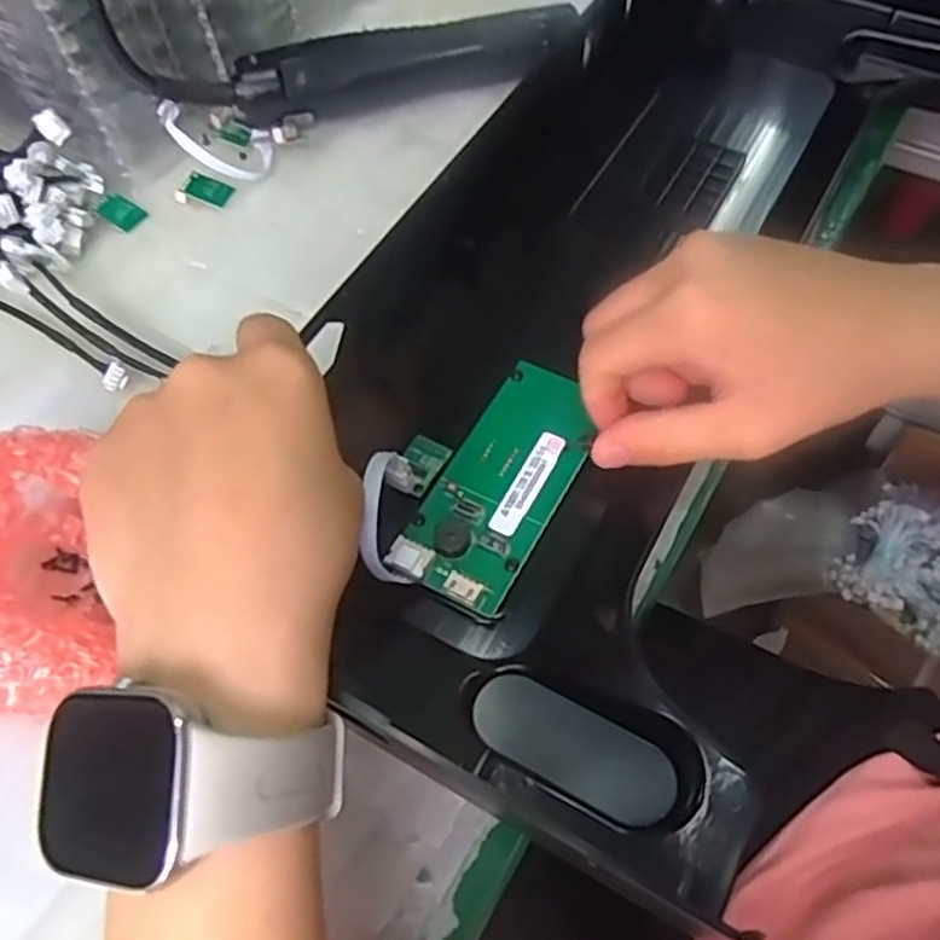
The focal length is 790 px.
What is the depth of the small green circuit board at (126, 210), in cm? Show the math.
Edge pixels: (102, 200), (139, 224)
True size ≈ 2.3 cm
Size in the image = √((139 − 102)² + (224 − 200)²) = 44 px
Distance = focal length × true size / size in the image = 790 × 2.3 / 44 = 41.3 cm
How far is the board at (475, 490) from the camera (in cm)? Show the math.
Edge pixels: (560, 375), (437, 593)
True size ≈ 9.9 cm
Size in the image = √((560 − 437)² + (593 − 375)²) = 250 px
Distance = focal length × true size / size in the image = 790 × 9.9 / 250 = 31.3 cm
